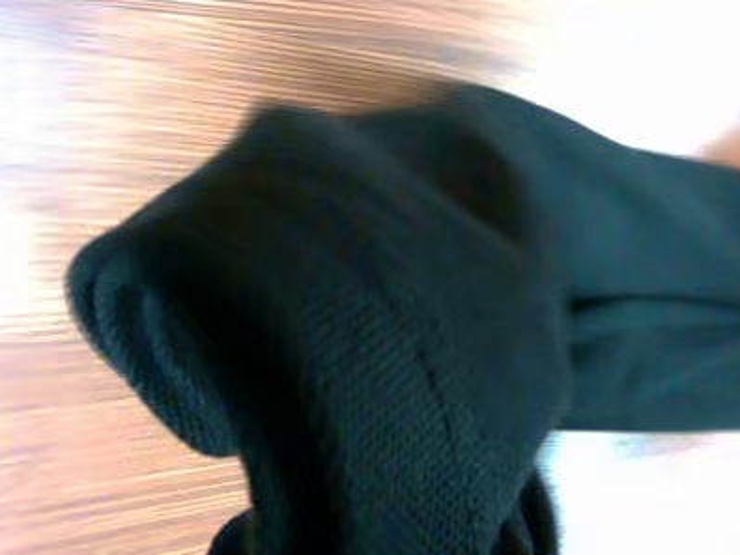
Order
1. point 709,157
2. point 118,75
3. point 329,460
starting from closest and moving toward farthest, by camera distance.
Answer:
point 329,460 < point 118,75 < point 709,157

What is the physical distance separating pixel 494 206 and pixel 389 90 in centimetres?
5.4

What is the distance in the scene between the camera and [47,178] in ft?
0.606

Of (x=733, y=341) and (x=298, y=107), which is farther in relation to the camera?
(x=733, y=341)

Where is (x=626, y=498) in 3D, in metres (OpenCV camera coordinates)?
(0.141, 0.121, 0.324)

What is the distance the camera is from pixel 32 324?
0.197 metres

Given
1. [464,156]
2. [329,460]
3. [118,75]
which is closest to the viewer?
[329,460]

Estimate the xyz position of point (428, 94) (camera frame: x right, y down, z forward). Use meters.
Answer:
(0.021, -0.065, 0.214)

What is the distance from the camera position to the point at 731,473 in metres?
0.352

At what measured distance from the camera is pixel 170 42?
183 mm

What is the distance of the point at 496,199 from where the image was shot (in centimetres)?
20.9

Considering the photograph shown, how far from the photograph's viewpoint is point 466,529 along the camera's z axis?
0.067 meters

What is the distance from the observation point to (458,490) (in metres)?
0.076

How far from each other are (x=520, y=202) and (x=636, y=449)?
176 millimetres

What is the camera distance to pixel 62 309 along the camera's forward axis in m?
0.197

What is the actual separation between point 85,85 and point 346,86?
0.257 feet

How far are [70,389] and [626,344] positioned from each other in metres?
0.224

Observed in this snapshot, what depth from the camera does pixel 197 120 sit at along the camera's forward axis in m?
0.192

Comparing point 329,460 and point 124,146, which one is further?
point 124,146

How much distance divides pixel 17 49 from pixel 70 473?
13.7cm

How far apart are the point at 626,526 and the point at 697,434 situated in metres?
0.065

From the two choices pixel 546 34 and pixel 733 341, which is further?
pixel 733 341

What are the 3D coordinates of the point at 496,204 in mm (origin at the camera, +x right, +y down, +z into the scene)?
(44, -26, 209)
